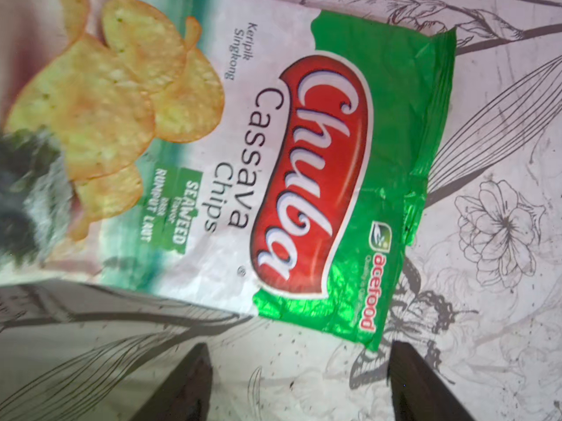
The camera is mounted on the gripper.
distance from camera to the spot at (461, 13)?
17.6 centimeters
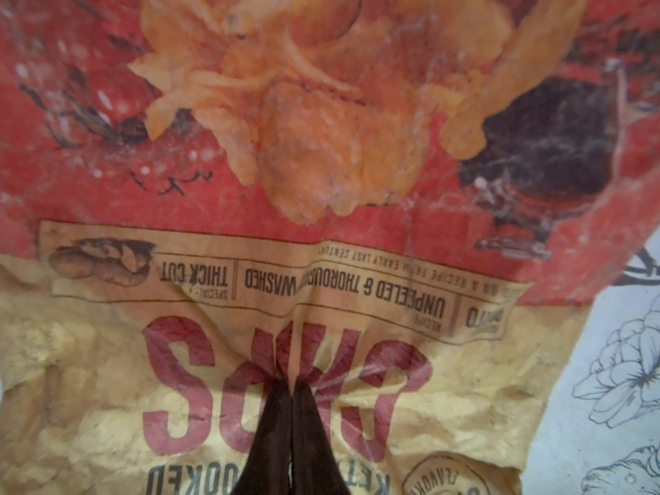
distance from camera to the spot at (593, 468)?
15.6 centimeters
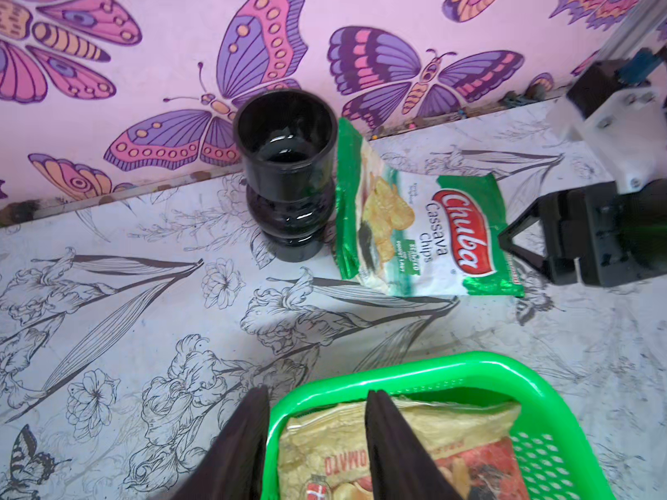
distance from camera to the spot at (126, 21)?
27.3 centimeters
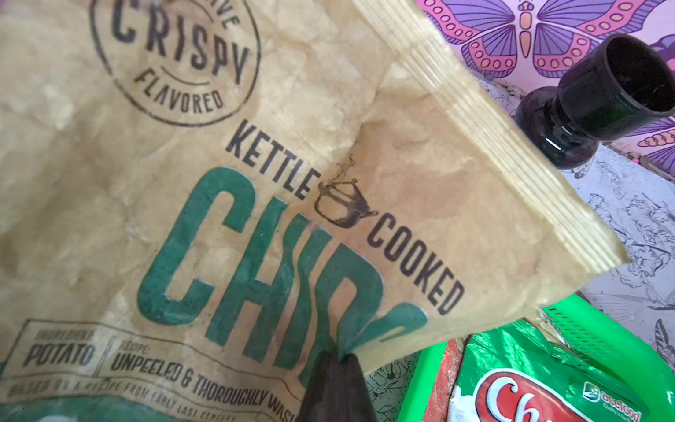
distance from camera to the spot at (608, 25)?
39.4 centimeters
